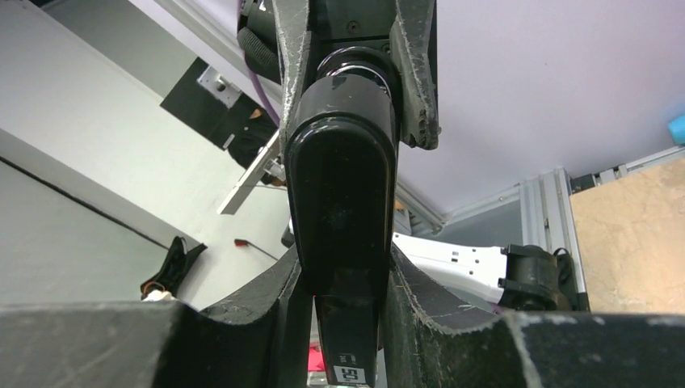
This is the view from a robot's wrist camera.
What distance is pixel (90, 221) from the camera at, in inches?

90.8in

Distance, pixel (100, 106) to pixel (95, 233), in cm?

85.9cm

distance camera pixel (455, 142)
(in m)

0.698m

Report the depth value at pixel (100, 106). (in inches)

92.9in

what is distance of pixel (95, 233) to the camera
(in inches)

90.6in

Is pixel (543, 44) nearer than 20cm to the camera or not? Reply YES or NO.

NO

